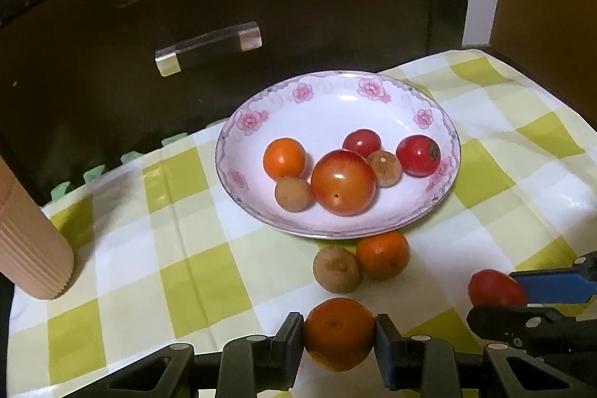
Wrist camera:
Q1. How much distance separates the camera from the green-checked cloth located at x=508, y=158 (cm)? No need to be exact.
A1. 28

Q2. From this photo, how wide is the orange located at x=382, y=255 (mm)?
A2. 33

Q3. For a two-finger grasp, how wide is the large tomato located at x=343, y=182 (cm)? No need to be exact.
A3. 5

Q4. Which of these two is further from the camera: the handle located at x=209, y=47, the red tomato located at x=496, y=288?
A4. handle

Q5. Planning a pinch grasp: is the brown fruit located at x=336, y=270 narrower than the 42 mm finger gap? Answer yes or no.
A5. Yes.

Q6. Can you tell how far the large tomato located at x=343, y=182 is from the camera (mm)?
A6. 226

